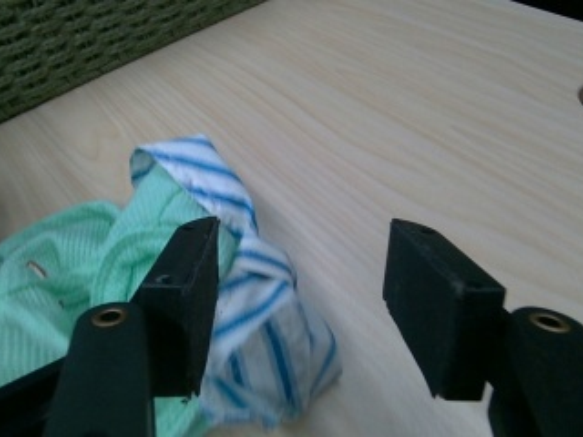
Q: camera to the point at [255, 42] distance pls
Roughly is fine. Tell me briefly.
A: Around 34 cm.
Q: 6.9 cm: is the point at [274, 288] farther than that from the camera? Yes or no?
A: Yes
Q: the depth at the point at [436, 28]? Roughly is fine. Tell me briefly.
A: Estimated at 34 cm.
